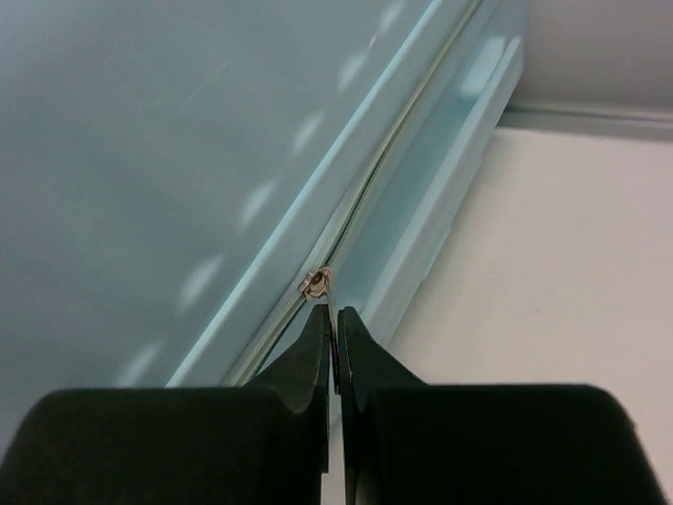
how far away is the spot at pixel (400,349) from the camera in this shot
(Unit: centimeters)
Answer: ~25.6 centimeters.
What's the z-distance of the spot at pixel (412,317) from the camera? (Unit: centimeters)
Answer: ~26.5 centimeters.
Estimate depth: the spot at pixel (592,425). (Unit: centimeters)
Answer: ~3.3 centimeters.
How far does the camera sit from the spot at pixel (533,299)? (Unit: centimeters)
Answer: ~24.2 centimeters.
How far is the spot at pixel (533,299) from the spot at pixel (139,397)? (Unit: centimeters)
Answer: ~24.5 centimeters.
